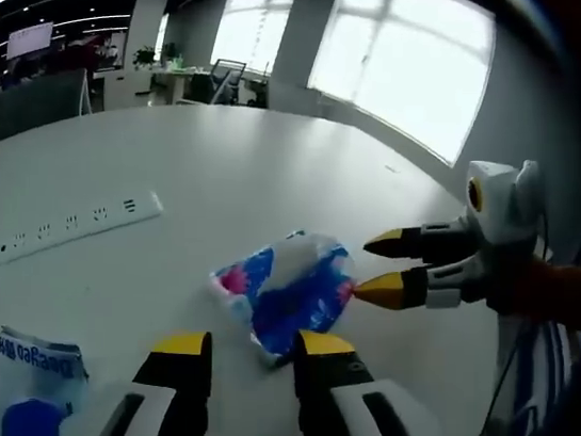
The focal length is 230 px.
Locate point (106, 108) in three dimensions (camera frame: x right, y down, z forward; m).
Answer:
(-2.142, -1.372, 1.797)

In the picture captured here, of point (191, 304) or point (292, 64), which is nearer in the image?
point (191, 304)

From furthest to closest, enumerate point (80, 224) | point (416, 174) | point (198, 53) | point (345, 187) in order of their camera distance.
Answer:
point (198, 53)
point (416, 174)
point (345, 187)
point (80, 224)

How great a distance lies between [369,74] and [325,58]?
58.3 centimetres

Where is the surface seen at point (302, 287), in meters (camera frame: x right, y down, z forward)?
(0.011, 0.058, 0.185)

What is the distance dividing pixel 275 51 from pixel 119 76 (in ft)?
6.65

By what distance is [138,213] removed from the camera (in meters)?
0.24

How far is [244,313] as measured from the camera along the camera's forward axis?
0.16 metres

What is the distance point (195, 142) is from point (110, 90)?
2614 mm

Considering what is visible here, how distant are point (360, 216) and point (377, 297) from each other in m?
0.25

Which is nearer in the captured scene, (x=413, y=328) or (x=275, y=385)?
(x=275, y=385)

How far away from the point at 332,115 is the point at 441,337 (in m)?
2.34

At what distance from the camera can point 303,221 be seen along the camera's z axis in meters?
0.33

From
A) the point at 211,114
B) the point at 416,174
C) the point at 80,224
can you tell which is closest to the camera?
the point at 80,224

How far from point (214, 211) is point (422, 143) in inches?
79.82

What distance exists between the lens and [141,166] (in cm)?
31.4

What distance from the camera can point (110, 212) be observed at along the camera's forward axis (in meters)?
0.22

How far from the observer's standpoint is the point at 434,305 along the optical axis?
0.457 ft

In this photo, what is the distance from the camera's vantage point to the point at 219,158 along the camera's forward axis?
407mm

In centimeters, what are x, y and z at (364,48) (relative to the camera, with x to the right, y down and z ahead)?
(81.0, -172.8, 175.3)

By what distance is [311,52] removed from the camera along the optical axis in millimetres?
2129

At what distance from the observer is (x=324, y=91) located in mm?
2240

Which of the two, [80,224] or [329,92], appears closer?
[80,224]
